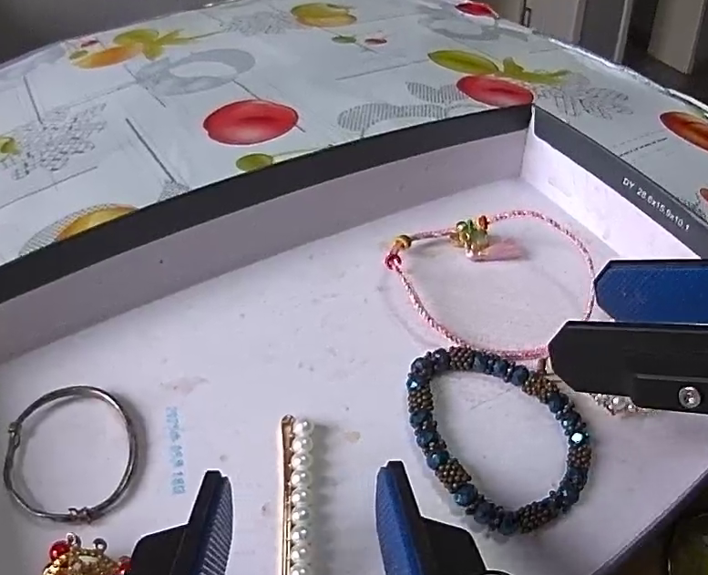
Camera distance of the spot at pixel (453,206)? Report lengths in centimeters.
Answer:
25.1 cm, roughly.
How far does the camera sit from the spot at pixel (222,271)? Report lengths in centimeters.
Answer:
Around 21.4 cm.
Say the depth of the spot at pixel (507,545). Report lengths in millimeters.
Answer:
Somewhere near 139 mm.
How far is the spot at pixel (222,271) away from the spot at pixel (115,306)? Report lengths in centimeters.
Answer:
My estimate is 4.4 cm.
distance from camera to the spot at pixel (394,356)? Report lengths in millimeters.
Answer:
Estimated at 187 mm.
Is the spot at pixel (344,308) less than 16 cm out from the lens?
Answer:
no
